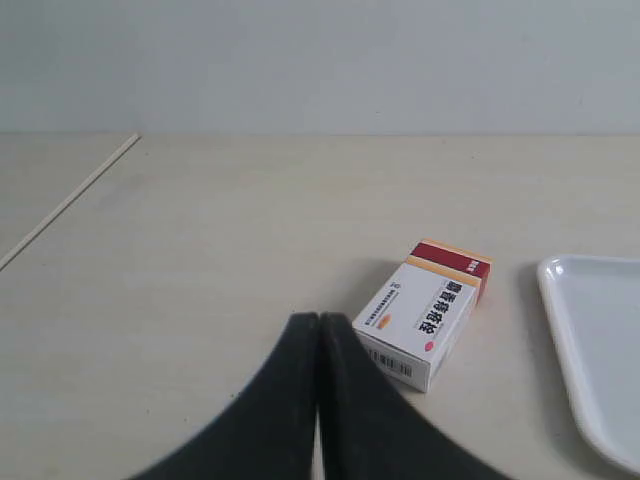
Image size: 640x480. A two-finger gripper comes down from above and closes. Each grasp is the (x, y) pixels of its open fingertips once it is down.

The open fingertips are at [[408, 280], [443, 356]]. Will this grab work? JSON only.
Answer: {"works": false, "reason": "too_narrow"}

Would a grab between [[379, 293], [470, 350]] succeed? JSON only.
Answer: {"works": true}

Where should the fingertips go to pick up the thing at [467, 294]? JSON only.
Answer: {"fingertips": [[349, 333], [472, 343]]}

